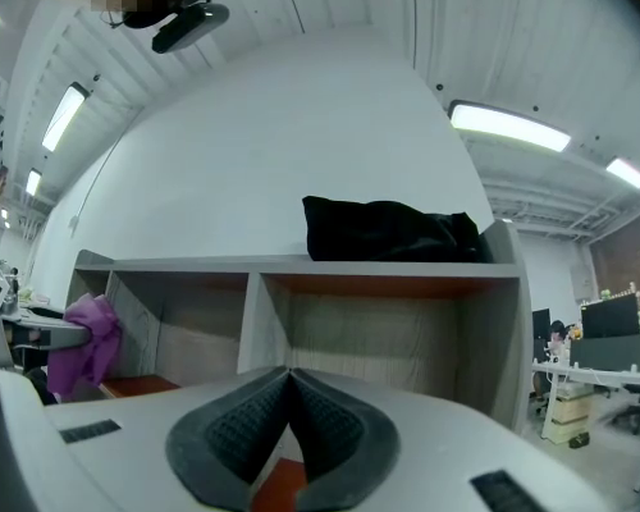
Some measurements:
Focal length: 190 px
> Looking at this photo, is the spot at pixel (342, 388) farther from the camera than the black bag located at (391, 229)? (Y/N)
N
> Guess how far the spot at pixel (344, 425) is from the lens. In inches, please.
2.3 inches
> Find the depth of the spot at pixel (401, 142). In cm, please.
38.5 centimeters
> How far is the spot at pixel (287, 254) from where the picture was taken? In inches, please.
13.2 inches
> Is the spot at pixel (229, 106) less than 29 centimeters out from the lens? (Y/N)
N
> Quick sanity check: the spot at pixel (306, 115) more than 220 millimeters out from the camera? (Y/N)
Y
